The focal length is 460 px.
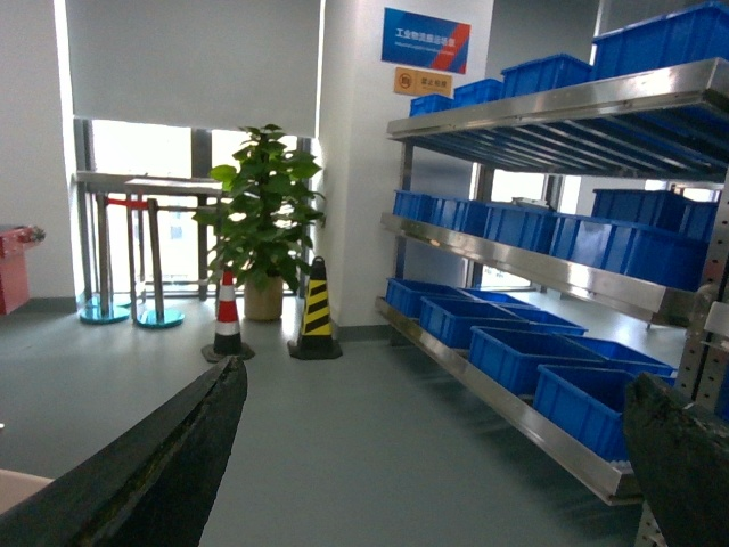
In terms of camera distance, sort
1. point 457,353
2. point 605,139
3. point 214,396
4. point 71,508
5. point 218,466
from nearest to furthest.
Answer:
point 71,508 → point 214,396 → point 218,466 → point 605,139 → point 457,353

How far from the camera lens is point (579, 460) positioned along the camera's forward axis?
1457 millimetres

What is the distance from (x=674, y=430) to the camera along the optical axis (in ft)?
0.266

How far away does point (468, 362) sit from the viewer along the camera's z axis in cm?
205.4

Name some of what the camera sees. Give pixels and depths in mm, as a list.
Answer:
- shelf (535, 416): 1652 mm

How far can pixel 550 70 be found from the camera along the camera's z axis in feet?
5.438

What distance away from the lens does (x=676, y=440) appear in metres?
0.081

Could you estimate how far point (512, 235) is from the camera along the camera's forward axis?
182.6cm

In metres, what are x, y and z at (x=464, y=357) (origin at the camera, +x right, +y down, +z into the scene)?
(0.411, 0.351, 2.158)

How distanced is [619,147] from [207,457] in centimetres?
209.7

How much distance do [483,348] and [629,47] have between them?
122.6 centimetres

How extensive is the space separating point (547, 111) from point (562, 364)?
98.2 cm

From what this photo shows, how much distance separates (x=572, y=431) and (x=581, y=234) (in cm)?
65.9

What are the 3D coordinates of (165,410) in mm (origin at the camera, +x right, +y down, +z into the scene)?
(-42, 26, 91)

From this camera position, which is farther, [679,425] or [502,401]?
[502,401]

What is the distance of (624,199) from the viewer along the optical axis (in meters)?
1.940

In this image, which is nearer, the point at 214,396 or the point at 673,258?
the point at 214,396

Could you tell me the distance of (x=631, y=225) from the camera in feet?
4.307
